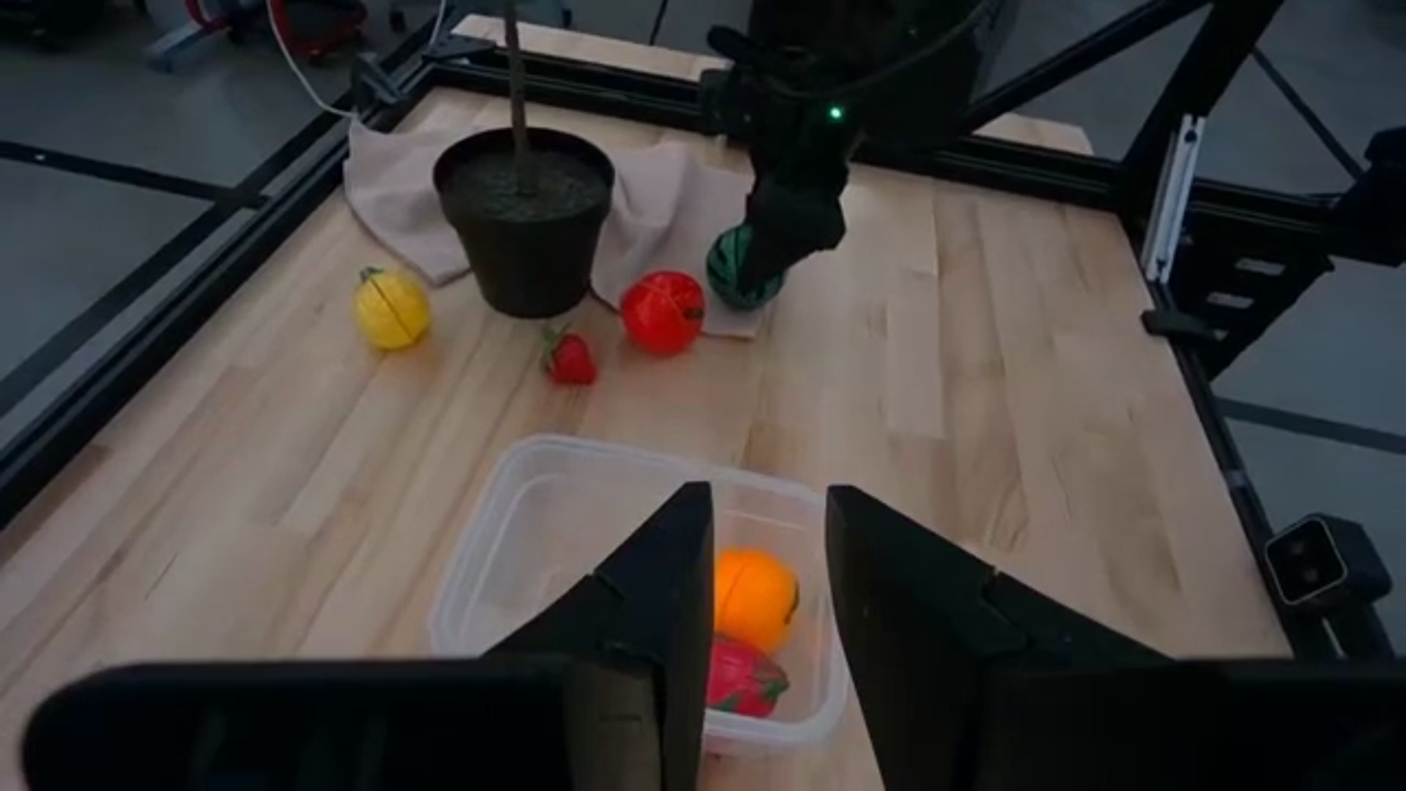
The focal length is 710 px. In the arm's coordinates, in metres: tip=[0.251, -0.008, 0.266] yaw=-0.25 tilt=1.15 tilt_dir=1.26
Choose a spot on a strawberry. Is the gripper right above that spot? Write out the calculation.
Strawberry: at (567, 365)
Going straight down, the gripper lands: below the image
Error right in the image ≈ -0.074 m
Error up in the image ≈ 0.295 m
Image right, in the arm's axes = (cos(yaw), sin(yaw)) = (cos(-0.25), sin(-0.25)) = (0.969, -0.247)
Image up, in the arm's axes = (-sin(yaw), cos(yaw)) = (0.247, 0.969)
Move = error right × image right + error up × image up = -0.074 × (0.969, -0.247) + 0.295 × (0.247, 0.969) = (0.001, 0.304) m
Goal = tip + move = (0.251, -0.008) + (0.001, 0.304) = (0.252, 0.296) m
Length of the move = √(0.001² + 0.304²) = 0.304 m
Lined up (within 0.02 m)? 0.304 ≥ 0.02, so no
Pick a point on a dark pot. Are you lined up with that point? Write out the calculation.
Dark pot: at (530, 251)
Going straight down, the gripper lands: below the image
Error right in the image ≈ -0.105 m
Error up in the image ≈ 0.339 m
Image right, in the arm's axes = (cos(yaw), sin(yaw)) = (cos(-0.25), sin(-0.25)) = (0.969, -0.247)
Image up, in the arm's axes = (-sin(yaw), cos(yaw)) = (0.247, 0.969)
Move = error right × image right + error up × image up = -0.105 × (0.969, -0.247) + 0.339 × (0.247, 0.969) = (-0.018, 0.354) m
Goal = tip + move = (0.251, -0.008) + (-0.018, 0.354) = (0.233, 0.346) m
Length of the move = √((-0.018)² + 0.354²) = 0.354 m
Lined up (within 0.02 m)? 0.354 ≥ 0.02, so no
